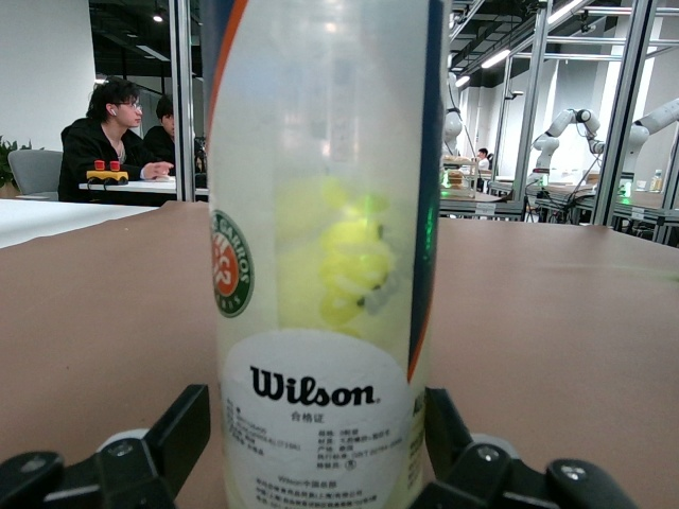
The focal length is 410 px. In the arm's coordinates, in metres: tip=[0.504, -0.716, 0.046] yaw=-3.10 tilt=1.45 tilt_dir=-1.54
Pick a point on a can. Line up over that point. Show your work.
Can: at (324, 89)
Spot straight below the gripper: below the picture
Offset right in the picture ≈ 0.002 m
Offset up in the picture ≈ -0.044 m, ignoring height (the point only appears above the landing spot because of the viewpoint)
Picture right, in the arm's axes = (cos(yaw), sin(yaw)) = (cos(-3.10), sin(-3.10)) = (-0.999, -0.042)
Picture up, in the arm's axes = (-sin(yaw), cos(yaw)) = (0.042, -0.999)
Move = offset right × picture right + offset up × picture up = 0.002 × (-0.999, -0.042) + (-0.044) × (0.042, -0.999) = (-0.004, 0.044) m
Target = tip + move = (0.504, -0.716) + (-0.004, 0.044) = (0.500, -0.672) m
Distance to move = √((-0.004)² + 0.044²) = 0.044 m
Lined up before the move (within 0.02 m)? 0.044 ≥ 0.02, so no
